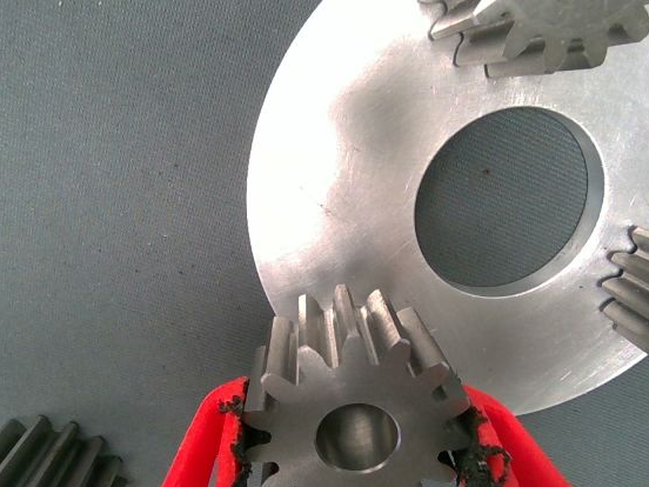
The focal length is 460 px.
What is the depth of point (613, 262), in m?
0.13
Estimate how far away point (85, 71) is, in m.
0.11
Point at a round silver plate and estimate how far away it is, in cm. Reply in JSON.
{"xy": [334, 177], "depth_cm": 11.7}
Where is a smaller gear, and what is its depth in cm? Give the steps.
Pixel: (355, 429)
Endpoints: (246, 404), (467, 404)
Apparent span = 467 - 246 = 221 px
True span ≈ 3.9 cm
Depth = focal length * true span / apparent span = 460 * 3.9 / 221 = 8.1 cm
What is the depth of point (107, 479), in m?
0.15
